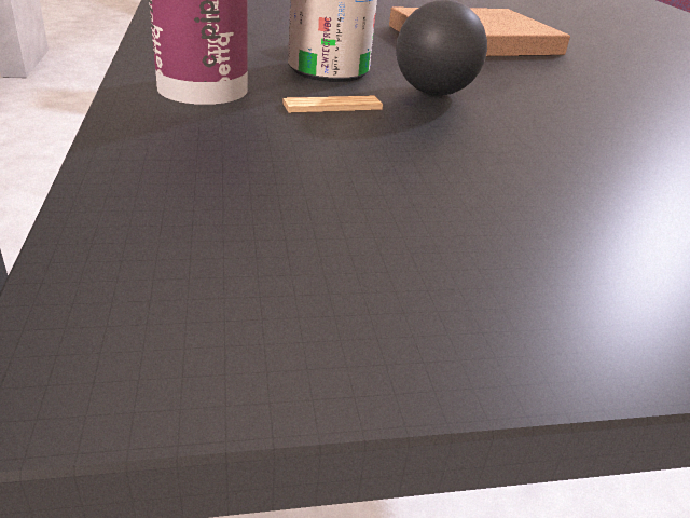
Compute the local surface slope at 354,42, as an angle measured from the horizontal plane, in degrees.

90

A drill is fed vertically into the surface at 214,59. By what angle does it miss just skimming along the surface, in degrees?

0

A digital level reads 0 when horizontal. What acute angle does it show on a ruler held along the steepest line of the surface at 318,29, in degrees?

90

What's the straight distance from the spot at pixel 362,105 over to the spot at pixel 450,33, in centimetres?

7.6

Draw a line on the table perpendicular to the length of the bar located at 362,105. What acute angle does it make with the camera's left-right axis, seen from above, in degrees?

69

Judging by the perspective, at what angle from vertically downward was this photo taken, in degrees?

56

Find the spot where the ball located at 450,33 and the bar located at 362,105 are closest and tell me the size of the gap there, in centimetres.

3.0

